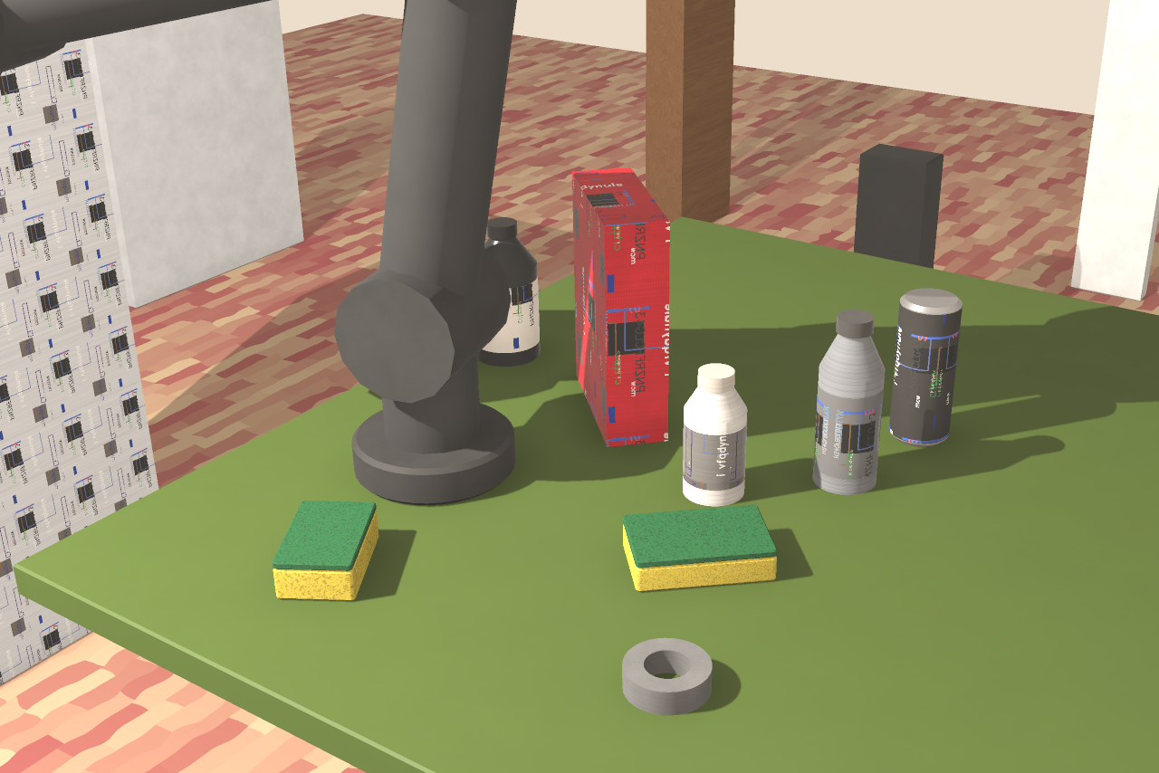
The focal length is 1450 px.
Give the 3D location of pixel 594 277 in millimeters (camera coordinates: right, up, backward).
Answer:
(13, 97, -1286)

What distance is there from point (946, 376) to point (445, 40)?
1.726 ft

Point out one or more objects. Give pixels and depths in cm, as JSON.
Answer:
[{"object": "can", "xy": [924, 366], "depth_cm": 125.8}]

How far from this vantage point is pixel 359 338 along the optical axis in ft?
3.860

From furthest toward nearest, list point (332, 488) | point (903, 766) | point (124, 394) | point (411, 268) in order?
point (124, 394) → point (332, 488) → point (411, 268) → point (903, 766)

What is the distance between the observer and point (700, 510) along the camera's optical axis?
1.149 meters

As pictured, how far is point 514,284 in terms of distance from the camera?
4.690 feet

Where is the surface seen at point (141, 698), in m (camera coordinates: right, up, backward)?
(-0.701, -0.500, -2.327)

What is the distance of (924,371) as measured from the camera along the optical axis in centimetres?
126.0

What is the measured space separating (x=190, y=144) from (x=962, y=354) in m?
2.812

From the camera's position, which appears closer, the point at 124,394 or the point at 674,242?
the point at 674,242

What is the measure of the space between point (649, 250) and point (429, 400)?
22.5cm

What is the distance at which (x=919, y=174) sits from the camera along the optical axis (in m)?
3.075

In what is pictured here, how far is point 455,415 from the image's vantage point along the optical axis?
4.002ft

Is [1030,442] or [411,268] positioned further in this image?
[1030,442]

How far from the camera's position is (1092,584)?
1094 millimetres

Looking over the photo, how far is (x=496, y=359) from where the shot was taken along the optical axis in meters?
1.464

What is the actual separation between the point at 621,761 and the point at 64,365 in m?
1.650
